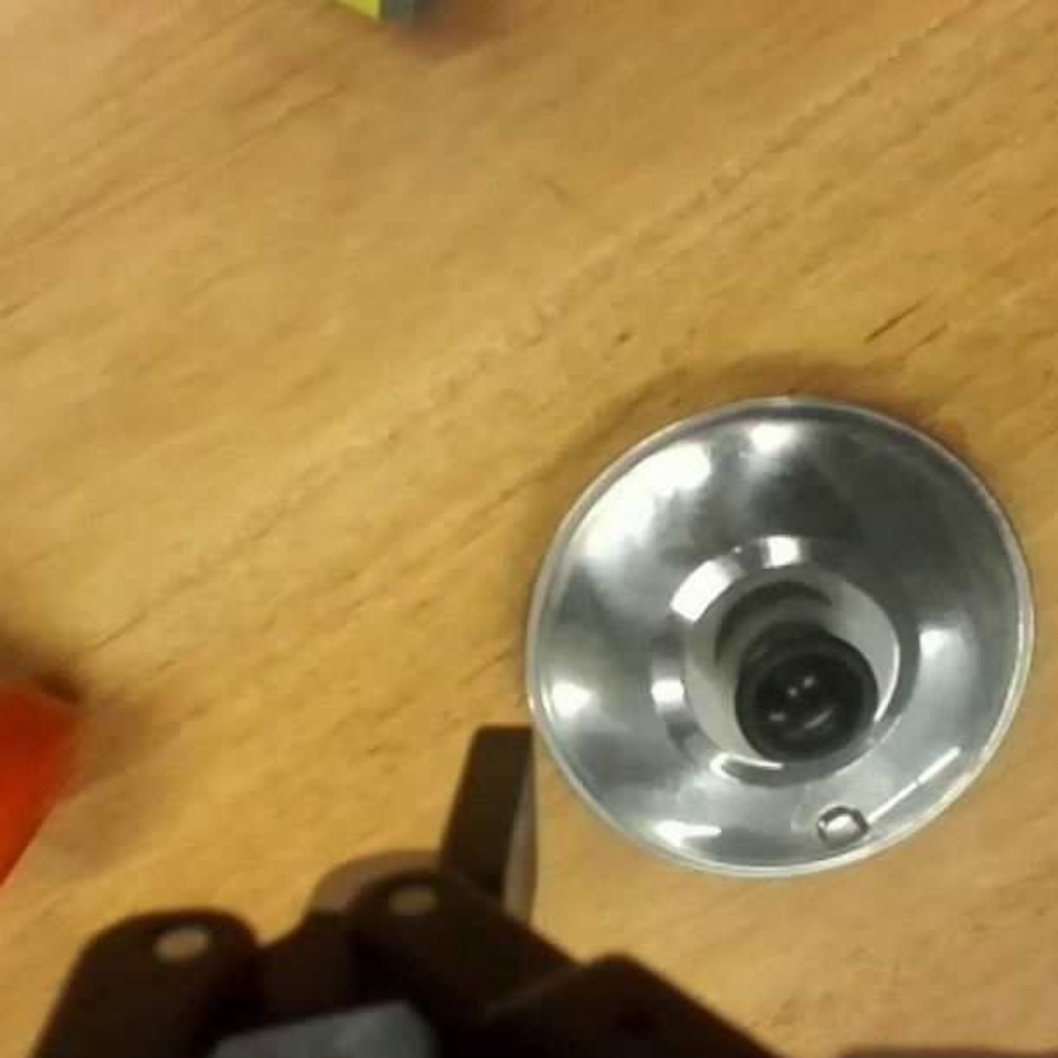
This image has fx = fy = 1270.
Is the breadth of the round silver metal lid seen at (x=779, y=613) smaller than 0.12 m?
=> Yes
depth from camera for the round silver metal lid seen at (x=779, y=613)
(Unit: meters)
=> About 0.224 m.
